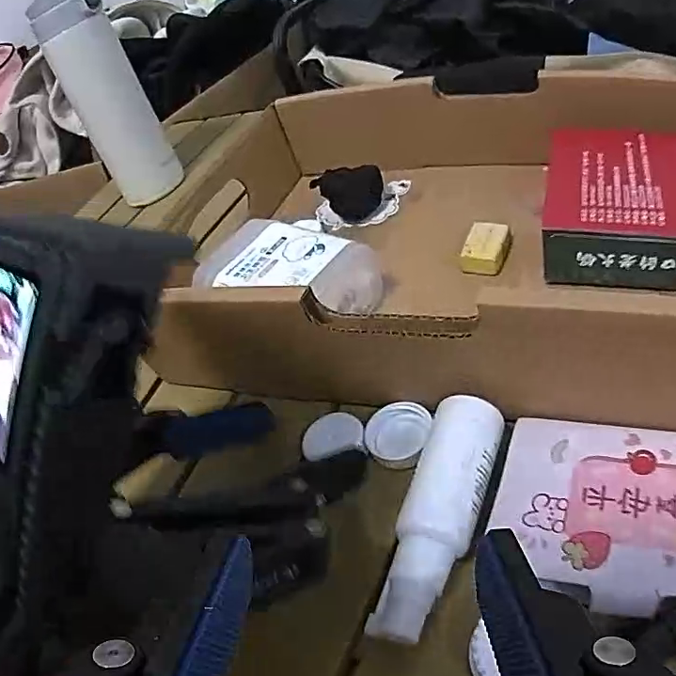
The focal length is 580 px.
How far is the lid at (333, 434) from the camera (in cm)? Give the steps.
Actual size ~ 2.8 cm
Endpoints: (301, 441), (363, 428)
Size in the image = sqrt((363 - 301)**2 + (441 - 428)**2) = 63 px
Distance from the camera = focal length * actual size / size in the image = 580 * 2.8 / 63 = 25.8 cm
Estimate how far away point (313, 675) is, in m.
0.20
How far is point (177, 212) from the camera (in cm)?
32.0
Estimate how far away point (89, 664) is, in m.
0.07
